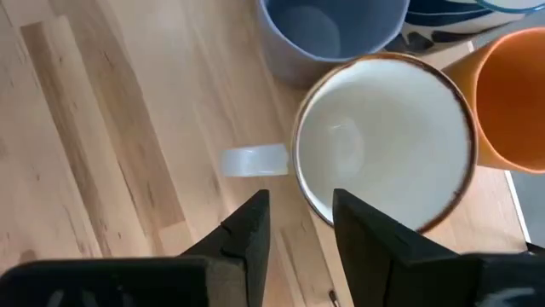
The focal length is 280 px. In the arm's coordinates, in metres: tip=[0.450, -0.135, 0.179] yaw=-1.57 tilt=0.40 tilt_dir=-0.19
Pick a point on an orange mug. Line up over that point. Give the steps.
Orange mug: pixel (511, 94)
Going straight down, the gripper lands at: (273, 177)
Gap right in the image: about 0.176 m
Gap up in the image: about 0.069 m
Image right, in the arm's axes = (cos(yaw), sin(yaw)) = (cos(-1.57), sin(-1.57)) = (0.001, -1.000)
Image up, in the arm's axes = (-sin(yaw), cos(yaw)) = (1.000, 0.001)
Move = gap right * image right + gap up * image up = 0.176 * (0.001, -1.000) + 0.069 * (1.000, 0.001) = (0.069, -0.176) m
Target = tip + move = (0.450, -0.135) + (0.069, -0.176) = (0.519, -0.311) m
Length of the move = sqrt(0.069^2 + (-0.176)^2) = 0.189 m
Lined up before the move (within 0.02 m)? 0.189 >= 0.02, so no
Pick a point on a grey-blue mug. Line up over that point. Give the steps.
Grey-blue mug: pixel (331, 31)
Going straight down, the gripper lands at: (273, 177)
Gap right in the image: about 0.048 m
Gap up in the image: about 0.134 m
Image right, in the arm's axes = (cos(yaw), sin(yaw)) = (cos(-1.57), sin(-1.57)) = (0.001, -1.000)
Image up, in the arm's axes = (-sin(yaw), cos(yaw)) = (1.000, 0.001)
Move = gap right * image right + gap up * image up = 0.048 * (0.001, -1.000) + 0.134 * (1.000, 0.001) = (0.134, -0.048) m
Target = tip + move = (0.450, -0.135) + (0.134, -0.048) = (0.584, -0.183) m
Length of the move = sqrt(0.134^2 + (-0.048)^2) = 0.142 m
Lined up before the move (within 0.02 m)? 0.142 >= 0.02, so no
